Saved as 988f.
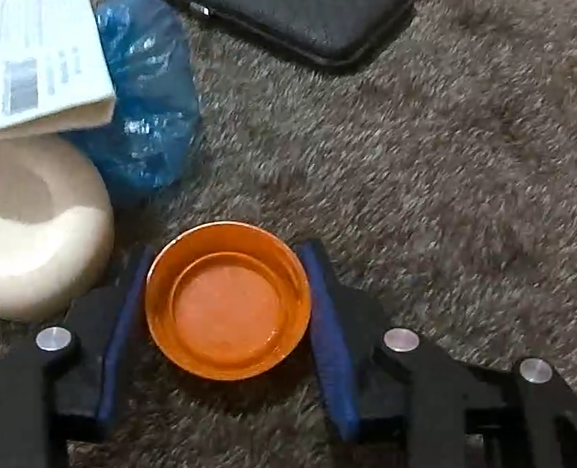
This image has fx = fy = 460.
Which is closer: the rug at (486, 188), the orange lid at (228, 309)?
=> The orange lid.
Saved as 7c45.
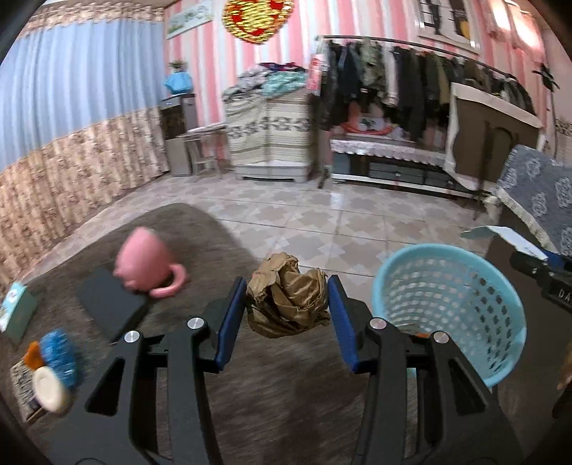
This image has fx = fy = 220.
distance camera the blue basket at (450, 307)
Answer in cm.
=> 31.0 cm.
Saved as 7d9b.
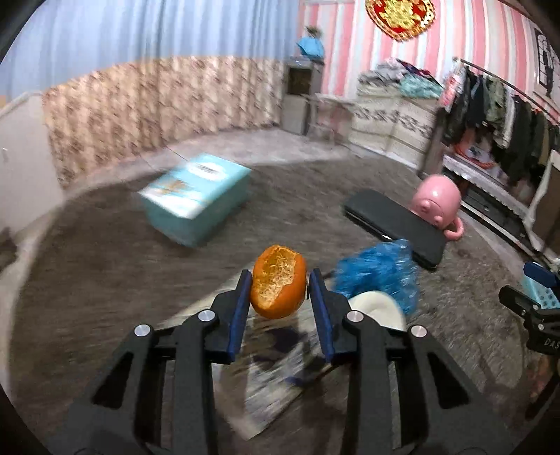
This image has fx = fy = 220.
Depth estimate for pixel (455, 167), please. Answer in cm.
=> 139.9 cm.
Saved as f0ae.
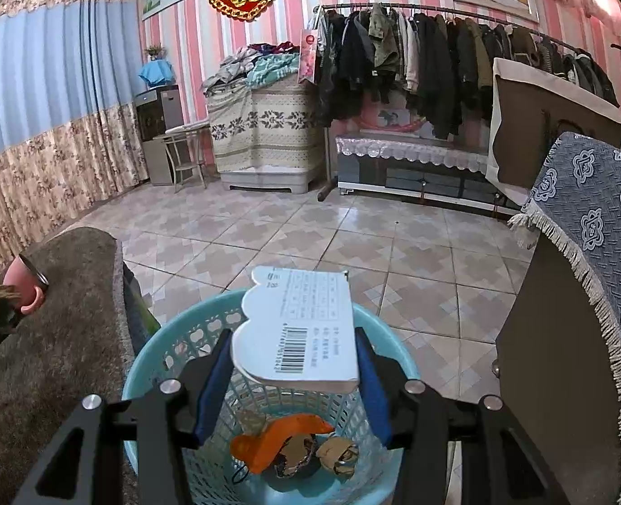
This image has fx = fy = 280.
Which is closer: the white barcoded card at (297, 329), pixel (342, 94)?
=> The white barcoded card at (297, 329).
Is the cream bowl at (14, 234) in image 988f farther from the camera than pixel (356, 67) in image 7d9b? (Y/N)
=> N.
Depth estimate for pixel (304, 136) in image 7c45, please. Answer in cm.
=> 175.7 cm.
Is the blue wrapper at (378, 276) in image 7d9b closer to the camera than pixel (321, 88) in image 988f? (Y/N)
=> Y.
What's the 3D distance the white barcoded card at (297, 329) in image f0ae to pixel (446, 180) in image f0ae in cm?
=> 182.3 cm.
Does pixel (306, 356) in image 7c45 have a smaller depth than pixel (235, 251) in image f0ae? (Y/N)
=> Y.
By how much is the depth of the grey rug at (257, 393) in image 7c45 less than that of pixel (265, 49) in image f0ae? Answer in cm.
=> 150.6 cm.
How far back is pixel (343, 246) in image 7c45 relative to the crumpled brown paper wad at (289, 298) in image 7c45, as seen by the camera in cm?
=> 104.4 cm.
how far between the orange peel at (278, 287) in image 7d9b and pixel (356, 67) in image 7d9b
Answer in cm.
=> 277.6 cm.
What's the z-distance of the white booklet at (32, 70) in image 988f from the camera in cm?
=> 11.3 cm.
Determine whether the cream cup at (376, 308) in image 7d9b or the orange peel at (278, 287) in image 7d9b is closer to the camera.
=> The orange peel.
